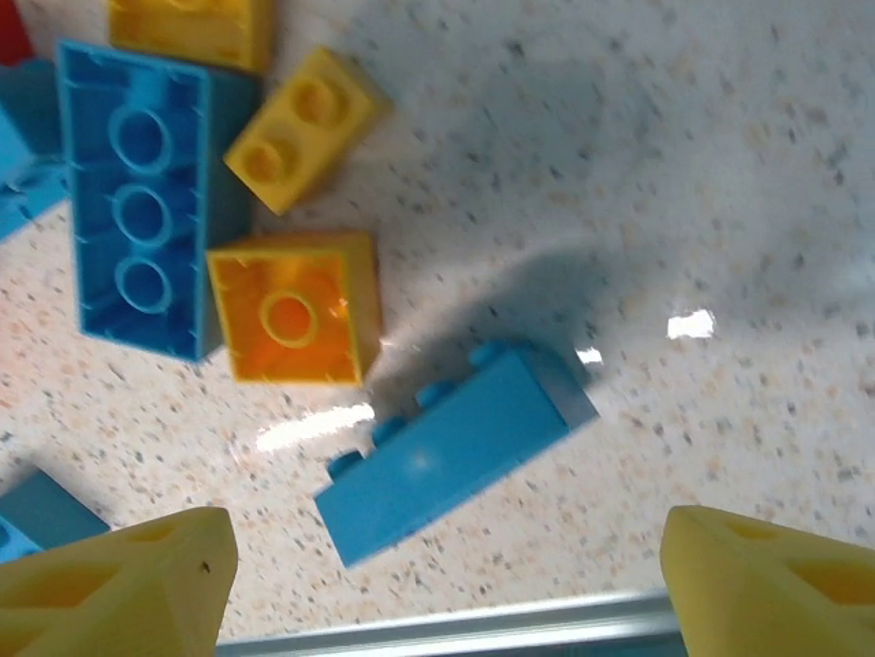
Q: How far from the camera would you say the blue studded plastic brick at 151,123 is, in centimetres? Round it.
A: 11 cm.
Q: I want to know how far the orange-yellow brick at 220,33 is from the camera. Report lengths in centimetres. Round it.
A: 11 cm.
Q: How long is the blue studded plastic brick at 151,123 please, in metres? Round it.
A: 0.06 m.
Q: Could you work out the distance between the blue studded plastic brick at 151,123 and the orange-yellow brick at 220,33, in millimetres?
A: 24 mm.
